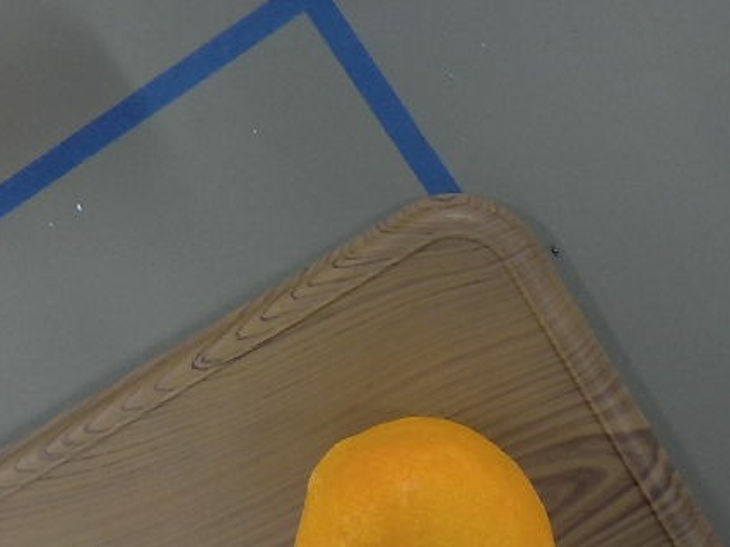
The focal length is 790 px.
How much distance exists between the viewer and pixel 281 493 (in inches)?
10.11

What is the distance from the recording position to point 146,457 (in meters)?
0.26

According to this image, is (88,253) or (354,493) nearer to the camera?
(354,493)

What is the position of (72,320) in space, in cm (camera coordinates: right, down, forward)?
(-10.1, 1.6, 27.4)

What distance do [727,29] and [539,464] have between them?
0.16m

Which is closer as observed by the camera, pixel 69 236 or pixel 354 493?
pixel 354 493

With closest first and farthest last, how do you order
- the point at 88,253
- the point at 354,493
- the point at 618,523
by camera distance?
the point at 354,493
the point at 618,523
the point at 88,253

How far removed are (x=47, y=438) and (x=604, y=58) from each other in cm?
22.7

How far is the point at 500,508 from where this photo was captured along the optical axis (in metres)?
0.20

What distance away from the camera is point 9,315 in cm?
27.5

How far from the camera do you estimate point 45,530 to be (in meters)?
0.26

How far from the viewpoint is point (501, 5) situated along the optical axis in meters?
0.27

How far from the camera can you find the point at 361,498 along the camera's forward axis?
0.674 feet

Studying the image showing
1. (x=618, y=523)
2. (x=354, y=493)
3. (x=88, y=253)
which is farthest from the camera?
(x=88, y=253)

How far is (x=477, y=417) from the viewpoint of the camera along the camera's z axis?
0.836 ft

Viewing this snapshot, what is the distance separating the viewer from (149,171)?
0.27 metres

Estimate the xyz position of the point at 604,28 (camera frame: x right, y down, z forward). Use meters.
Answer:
(0.081, -0.083, 0.271)

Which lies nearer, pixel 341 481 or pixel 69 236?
pixel 341 481

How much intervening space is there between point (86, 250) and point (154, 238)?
2.4 cm

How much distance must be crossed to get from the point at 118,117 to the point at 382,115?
9.1cm

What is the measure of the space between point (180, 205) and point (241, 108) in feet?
0.13

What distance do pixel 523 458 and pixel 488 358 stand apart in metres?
0.03

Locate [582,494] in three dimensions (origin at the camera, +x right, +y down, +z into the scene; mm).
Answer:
(69, 71, 253)
